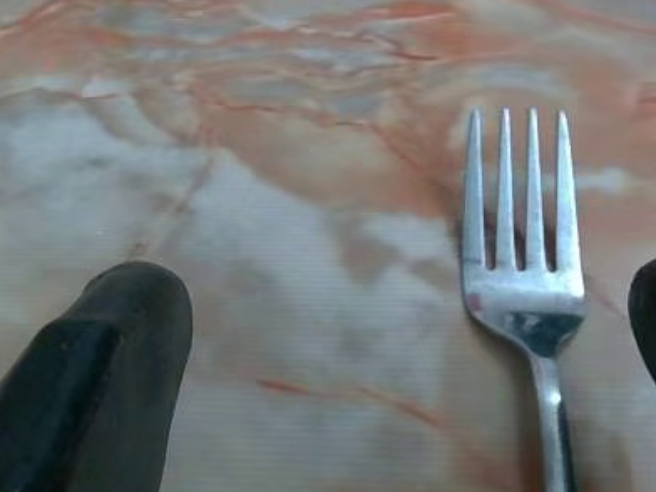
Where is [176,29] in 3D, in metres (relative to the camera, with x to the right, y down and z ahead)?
(-0.044, -0.063, 0.197)

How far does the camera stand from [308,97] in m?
0.17

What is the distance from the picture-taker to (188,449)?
0.11 meters

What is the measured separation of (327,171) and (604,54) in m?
0.08

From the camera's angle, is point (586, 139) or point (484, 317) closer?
point (484, 317)

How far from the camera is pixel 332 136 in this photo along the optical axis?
16.1cm

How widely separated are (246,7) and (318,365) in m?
0.13

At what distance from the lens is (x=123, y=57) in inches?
7.44

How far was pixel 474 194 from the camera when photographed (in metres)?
0.14

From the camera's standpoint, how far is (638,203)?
0.462ft

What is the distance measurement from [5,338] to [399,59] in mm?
118

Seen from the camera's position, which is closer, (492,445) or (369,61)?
(492,445)

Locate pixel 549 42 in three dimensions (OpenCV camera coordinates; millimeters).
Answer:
(58, -53, 182)

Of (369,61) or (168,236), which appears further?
(369,61)

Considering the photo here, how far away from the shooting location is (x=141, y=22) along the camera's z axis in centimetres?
20.1

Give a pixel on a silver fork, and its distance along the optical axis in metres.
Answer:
(531,310), 0.122 metres

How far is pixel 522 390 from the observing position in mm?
113

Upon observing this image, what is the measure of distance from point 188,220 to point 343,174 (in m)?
0.04
